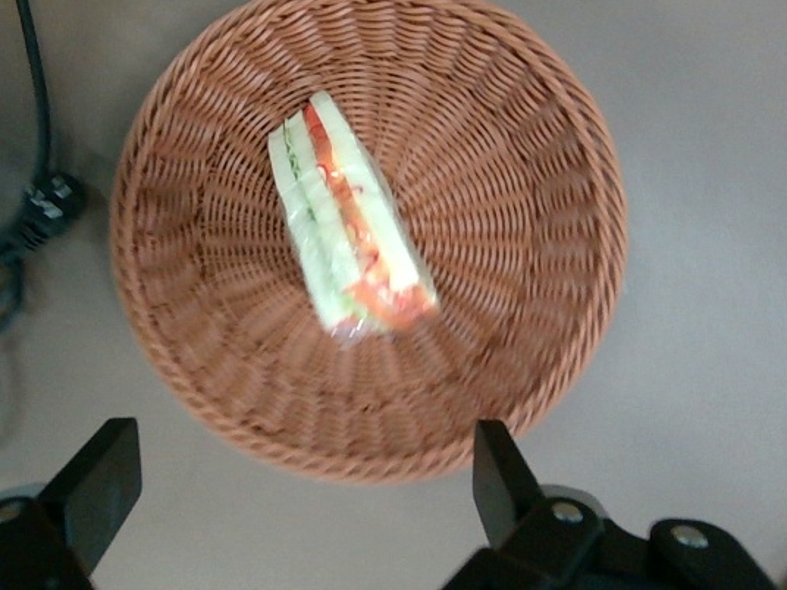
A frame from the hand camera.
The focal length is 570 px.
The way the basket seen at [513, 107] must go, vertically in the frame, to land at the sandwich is down.
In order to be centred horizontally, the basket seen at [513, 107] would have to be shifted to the left.
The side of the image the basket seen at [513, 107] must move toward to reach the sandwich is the left.
